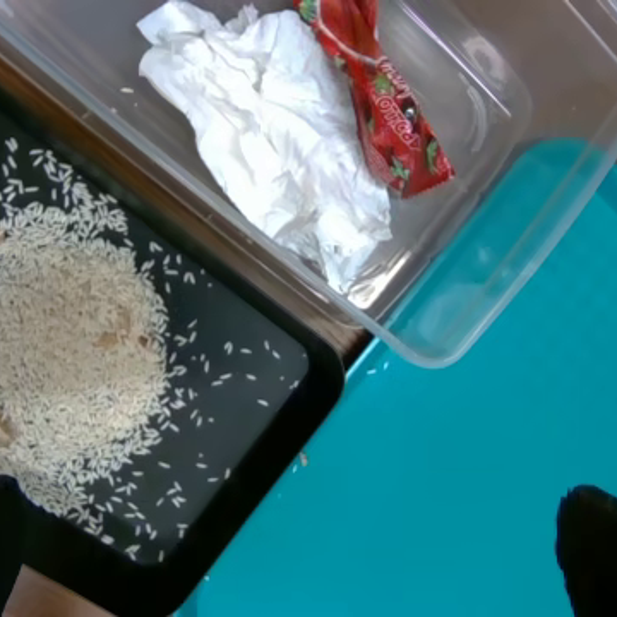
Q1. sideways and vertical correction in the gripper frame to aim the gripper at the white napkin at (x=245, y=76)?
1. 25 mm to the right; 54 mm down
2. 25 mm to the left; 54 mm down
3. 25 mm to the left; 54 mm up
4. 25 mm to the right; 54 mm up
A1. 3

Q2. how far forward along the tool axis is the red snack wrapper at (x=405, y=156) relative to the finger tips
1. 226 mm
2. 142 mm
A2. 1

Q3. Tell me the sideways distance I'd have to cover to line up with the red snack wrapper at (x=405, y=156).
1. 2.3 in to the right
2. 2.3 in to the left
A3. 1

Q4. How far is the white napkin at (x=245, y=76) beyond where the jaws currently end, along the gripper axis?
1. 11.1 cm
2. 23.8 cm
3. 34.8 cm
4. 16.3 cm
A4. 2

